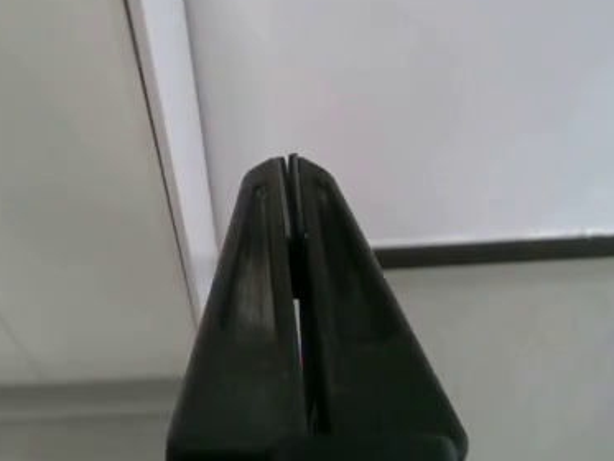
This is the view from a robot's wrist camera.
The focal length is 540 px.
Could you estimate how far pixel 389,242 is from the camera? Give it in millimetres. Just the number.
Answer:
1172
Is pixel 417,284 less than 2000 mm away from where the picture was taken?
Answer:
yep
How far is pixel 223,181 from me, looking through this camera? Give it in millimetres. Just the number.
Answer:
955
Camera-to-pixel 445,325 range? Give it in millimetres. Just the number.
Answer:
1027
